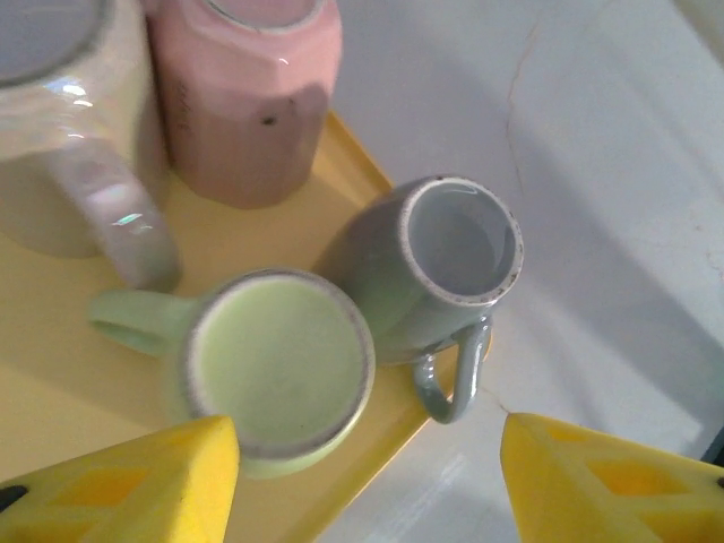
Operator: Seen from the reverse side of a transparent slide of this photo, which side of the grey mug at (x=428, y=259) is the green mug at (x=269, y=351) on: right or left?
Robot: right
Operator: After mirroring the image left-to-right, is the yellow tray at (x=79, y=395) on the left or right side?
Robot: right
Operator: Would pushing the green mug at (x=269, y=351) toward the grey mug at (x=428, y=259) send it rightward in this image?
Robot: yes
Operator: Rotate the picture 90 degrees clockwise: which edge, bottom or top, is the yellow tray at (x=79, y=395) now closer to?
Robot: top
